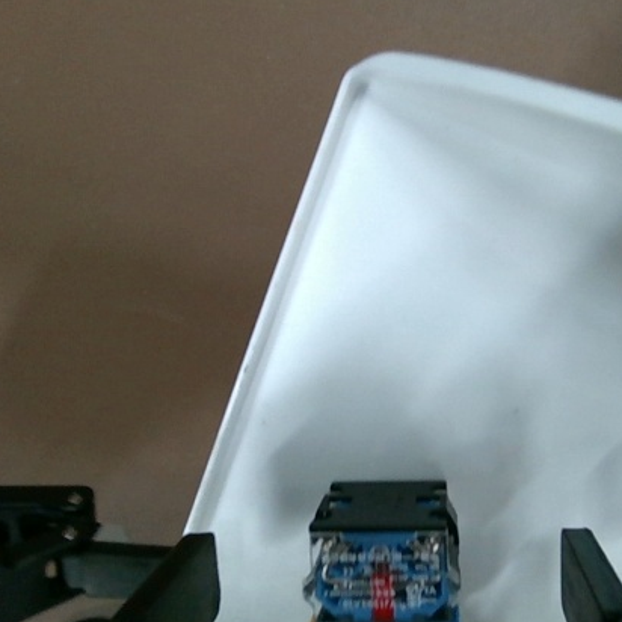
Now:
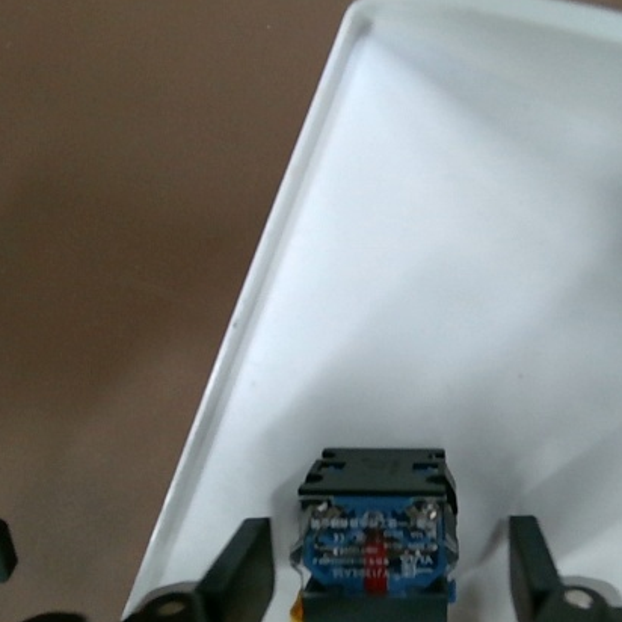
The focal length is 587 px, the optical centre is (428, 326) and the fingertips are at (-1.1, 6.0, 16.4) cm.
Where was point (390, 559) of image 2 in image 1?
[396, 590]
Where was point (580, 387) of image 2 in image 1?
[573, 419]
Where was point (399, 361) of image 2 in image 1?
[400, 399]
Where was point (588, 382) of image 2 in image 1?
[580, 414]
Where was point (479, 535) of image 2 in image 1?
[482, 559]
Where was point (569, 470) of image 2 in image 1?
[569, 493]
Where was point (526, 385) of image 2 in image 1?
[521, 418]
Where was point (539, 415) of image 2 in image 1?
[535, 445]
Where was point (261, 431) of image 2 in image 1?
[272, 466]
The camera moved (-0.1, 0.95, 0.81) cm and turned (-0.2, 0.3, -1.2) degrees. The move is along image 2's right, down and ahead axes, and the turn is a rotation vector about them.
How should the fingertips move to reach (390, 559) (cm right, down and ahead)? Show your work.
Match in image 1: (396, 590)
Lens distortion: small
With the camera's turn undone = (396, 590) rotated by (0.2, -0.3, 1.2) degrees = (387, 587)
Parallax in y = 587 − 559 = 28 px
Pixels from centre = 587 − 326 = 261 px
Depth = (focal length × move down − pixels from centre × move ahead) / parallax = (587 × 0.95 − 261 × 0.81) / 28 = (557.65 − 211.41) / 28 = 346.24 / 28 = 12.4 cm
Right of the camera = (x − centre x) × depth / focal length = (390 − 428) × 12.4 / 587 = -0.8 cm
Down from the camera = (y − centre y) × depth / focal length = (559 − 326) × 12.4 / 587 = 4.9 cm
Offset = (right, down, depth) − fingertips = (-0.8, 4.9, 12.4) − (-1.1, 6.0, 16.4) = (0.3, -1.1, -4.0) cm
If I closed now, would that point be between the fingertips? maybe
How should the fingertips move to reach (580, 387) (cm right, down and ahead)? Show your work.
Match in image 1: (573, 419)
Lens distortion: small
With the camera's turn undone = (573, 419) rotated by (0.2, -0.3, 1.2) degrees = (568, 420)
Parallax in y = 420 − 387 = 33 px
Pixels from centre = 420 − 326 = 94 px
Depth = (focal length × move down − pixels from centre × move ahead) / parallax = (587 × 0.95 − 94 × 0.81) / 33 = (557.65 − 76.14) / 33 = 481.51 / 33 = 14.6 cm
Right of the camera = (x − centre x) × depth / focal length = (580 − 428) × 14.6 / 587 = 3.8 cm
Down from the camera = (y − centre y) × depth / focal length = (387 − 326) × 14.6 / 587 = 1.5 cm
Offset = (right, down, depth) − fingertips = (3.8, 1.5, 14.6) − (-1.1, 6.0, 16.4) = (4.9, -4.5, -1.8) cm
If I closed now, would that point be between the fingertips? no
